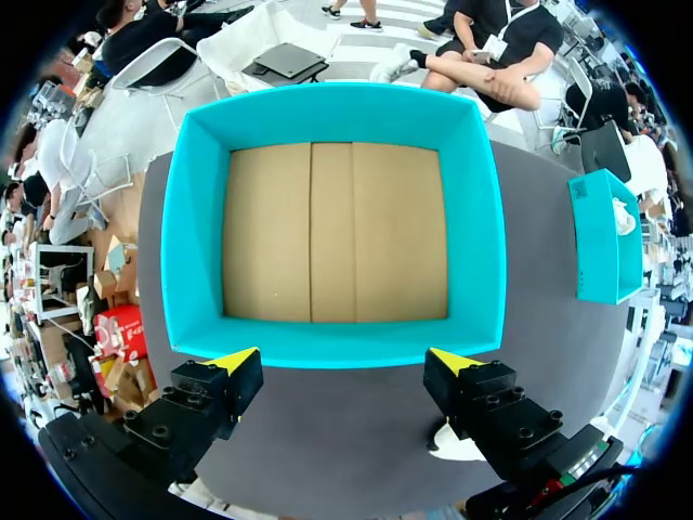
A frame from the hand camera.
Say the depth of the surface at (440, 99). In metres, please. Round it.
Approx. 0.20 metres
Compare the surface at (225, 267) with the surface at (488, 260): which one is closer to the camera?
The surface at (488, 260)
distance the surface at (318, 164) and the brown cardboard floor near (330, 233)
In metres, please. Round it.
Approx. 0.11 metres
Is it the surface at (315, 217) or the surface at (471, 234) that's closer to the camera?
The surface at (471, 234)
